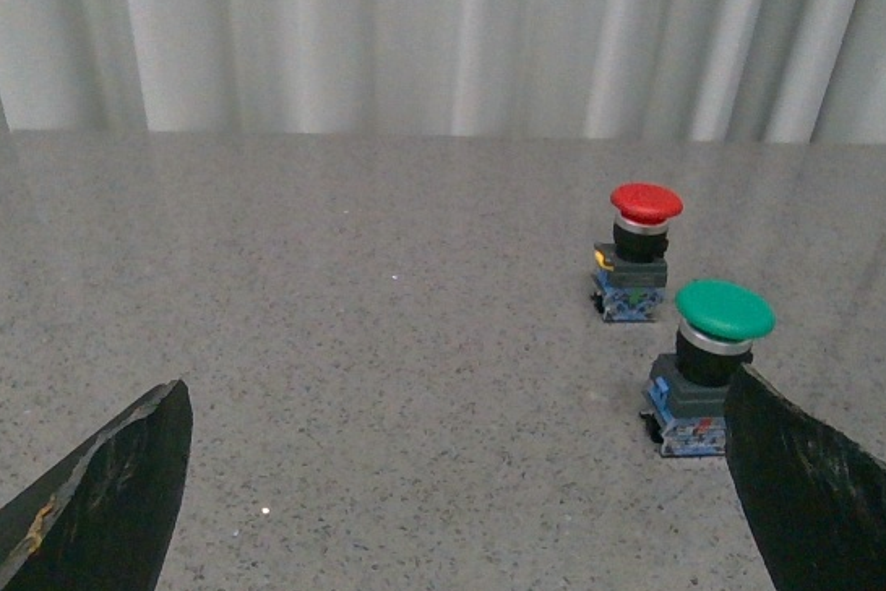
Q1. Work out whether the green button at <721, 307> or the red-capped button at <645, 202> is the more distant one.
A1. Of the green button at <721, 307> and the red-capped button at <645, 202>, the one sitting further away is the red-capped button.

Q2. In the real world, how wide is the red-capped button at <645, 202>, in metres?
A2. The physical width of the red-capped button at <645, 202> comes out to 0.038 m.

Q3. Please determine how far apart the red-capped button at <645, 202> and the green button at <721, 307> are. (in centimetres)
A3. In the real scene, the red-capped button at <645, 202> and the green button at <721, 307> are separated by 10.3 cm, point to point.

